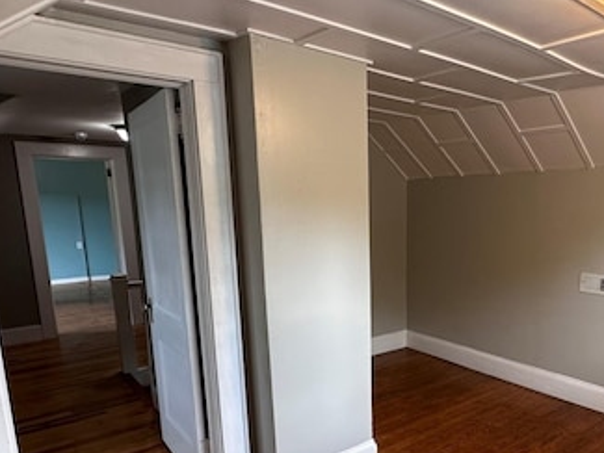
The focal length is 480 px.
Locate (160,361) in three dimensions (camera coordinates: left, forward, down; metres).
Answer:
(0.81, 3.04, 0.83)

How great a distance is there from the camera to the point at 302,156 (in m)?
2.31

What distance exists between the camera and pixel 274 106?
2238mm

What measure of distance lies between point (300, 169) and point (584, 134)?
1.92 metres

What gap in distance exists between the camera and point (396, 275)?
478 cm

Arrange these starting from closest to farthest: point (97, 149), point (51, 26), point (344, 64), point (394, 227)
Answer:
point (51, 26), point (344, 64), point (394, 227), point (97, 149)

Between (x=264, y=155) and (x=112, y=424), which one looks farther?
(x=112, y=424)

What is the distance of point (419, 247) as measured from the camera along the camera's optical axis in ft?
15.3

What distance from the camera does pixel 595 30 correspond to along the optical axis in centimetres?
177

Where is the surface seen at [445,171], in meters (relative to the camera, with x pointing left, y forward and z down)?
(-1.30, 4.25, -0.47)

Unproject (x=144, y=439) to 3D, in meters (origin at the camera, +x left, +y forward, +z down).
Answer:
(1.00, 3.28, 1.42)

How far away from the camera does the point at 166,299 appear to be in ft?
9.06

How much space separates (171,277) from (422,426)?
6.19 ft

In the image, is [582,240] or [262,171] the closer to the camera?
[262,171]

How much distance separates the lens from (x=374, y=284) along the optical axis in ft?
15.2

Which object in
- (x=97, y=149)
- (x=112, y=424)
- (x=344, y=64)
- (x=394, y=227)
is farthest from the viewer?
(x=97, y=149)

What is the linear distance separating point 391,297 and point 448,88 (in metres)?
2.47

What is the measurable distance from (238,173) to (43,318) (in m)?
4.58

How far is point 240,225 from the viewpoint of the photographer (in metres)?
2.37

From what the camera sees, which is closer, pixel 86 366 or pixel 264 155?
pixel 264 155

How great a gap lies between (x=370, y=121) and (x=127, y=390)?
2990mm

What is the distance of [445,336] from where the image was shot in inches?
172

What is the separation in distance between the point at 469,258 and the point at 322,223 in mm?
2211
